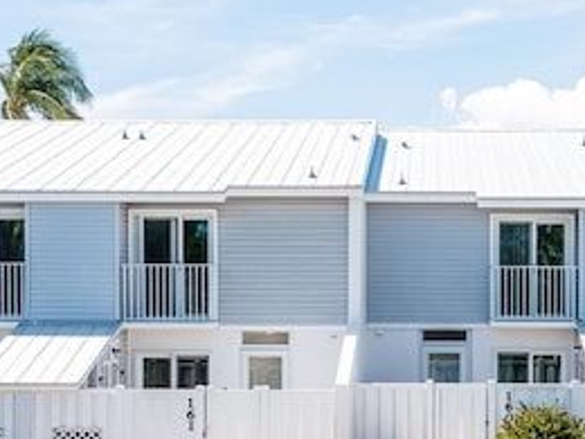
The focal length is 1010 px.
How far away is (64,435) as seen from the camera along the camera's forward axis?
56.2ft

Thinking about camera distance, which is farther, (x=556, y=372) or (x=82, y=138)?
(x=82, y=138)

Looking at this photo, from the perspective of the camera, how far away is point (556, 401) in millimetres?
16958

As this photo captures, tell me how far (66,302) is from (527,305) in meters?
9.55

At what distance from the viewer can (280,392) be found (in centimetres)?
1666

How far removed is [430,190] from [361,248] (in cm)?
209

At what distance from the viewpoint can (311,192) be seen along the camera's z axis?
2067 cm

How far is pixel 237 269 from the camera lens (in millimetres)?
21343

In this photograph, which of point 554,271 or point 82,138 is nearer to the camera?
point 554,271

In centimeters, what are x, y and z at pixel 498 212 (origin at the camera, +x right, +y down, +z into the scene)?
(445, -15, 2158)

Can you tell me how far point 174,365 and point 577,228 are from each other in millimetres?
9003

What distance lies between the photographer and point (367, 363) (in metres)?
21.4

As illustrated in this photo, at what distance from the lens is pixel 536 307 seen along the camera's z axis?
2108 cm

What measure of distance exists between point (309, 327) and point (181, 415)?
4704 mm

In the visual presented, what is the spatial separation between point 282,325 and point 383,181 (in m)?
3.99

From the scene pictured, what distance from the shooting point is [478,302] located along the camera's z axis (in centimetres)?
2136

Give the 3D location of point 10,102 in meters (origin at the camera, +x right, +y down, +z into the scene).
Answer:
(-10.76, -4.44, 41.29)

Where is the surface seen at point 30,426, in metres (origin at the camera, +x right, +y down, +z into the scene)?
(-4.29, 3.44, 17.21)

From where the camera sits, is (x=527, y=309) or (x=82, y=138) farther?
(x=82, y=138)

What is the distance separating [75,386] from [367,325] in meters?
6.38

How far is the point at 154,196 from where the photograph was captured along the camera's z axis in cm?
2102
